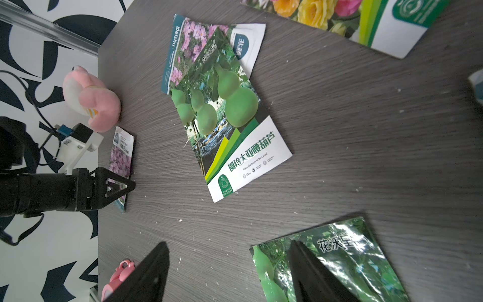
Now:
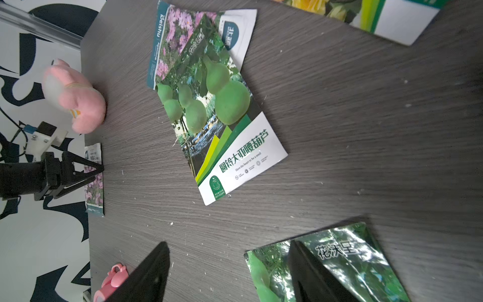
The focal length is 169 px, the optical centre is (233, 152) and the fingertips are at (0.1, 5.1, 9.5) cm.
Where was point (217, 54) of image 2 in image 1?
[229, 63]
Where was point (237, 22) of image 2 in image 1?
[247, 35]
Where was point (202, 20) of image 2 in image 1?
[215, 32]
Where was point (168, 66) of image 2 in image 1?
[182, 72]
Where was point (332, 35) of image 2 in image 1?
[333, 48]
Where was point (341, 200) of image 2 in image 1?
[341, 197]
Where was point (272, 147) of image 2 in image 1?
[278, 148]
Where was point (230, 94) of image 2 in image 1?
[240, 99]
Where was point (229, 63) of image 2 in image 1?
[240, 71]
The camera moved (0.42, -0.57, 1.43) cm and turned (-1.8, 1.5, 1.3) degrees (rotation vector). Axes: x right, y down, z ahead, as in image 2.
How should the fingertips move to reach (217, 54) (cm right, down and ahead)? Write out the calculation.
Same point in image 1: (229, 63)
Lens distortion: small
With the camera's turn undone = (229, 63) rotated by (1.8, -1.5, -1.3) degrees = (222, 56)
Shift in x = 222 - 217 = 5 px, too small to triangulate
Depth ≈ 18.5 cm
Right of the camera ≈ -1.7 cm
Down from the camera ≈ -10.0 cm
Offset = (right, down, depth) - fingertips = (-1.7, -10.0, 18.5) - (0.1, 5.1, 9.5) = (-1.8, -15.1, 9.0) cm
Between the fingers? no
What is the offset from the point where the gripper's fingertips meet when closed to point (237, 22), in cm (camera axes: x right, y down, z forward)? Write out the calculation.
Same point in image 1: (247, 35)
Lens distortion: small
With the camera's turn undone = (247, 35) rotated by (1.8, -1.5, -1.3) degrees = (240, 27)
Shift in y = 27 - 22 = 5 px, too small to triangulate
Depth ≈ 17.5 cm
Right of the camera ≈ 0.4 cm
Down from the camera ≈ -12.5 cm
Offset = (right, down, depth) - fingertips = (0.4, -12.5, 17.5) - (0.1, 5.1, 9.5) = (0.3, -17.6, 8.0) cm
Between the fingers? no
